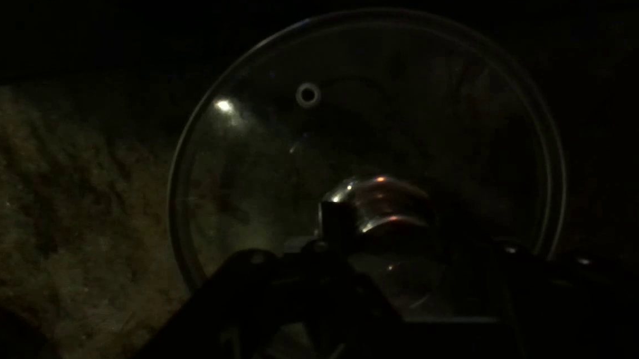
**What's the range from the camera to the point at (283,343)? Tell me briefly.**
Along the camera's viewing axis, the point at (283,343) is 229 millimeters out.

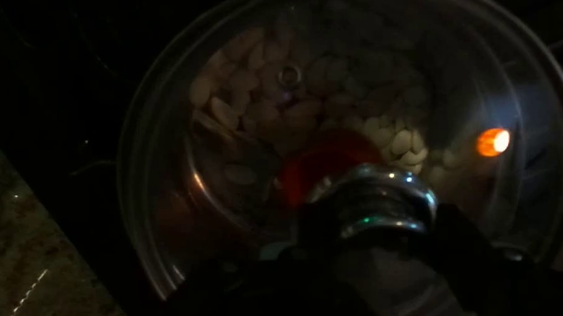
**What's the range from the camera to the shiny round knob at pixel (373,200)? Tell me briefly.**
Along the camera's viewing axis, the shiny round knob at pixel (373,200) is 159 millimeters out.

